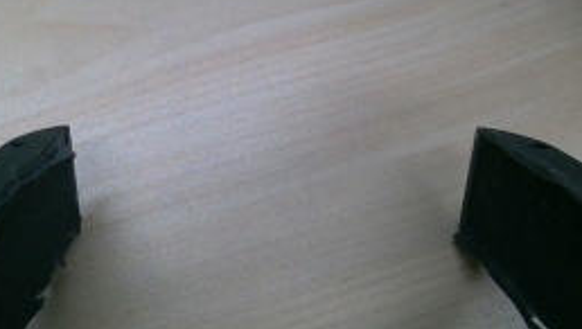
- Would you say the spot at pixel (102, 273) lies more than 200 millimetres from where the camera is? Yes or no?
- No
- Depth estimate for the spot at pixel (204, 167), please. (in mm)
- 110 millimetres
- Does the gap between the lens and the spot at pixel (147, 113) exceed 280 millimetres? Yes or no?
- No
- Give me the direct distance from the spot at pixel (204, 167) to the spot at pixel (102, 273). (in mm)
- 31 millimetres
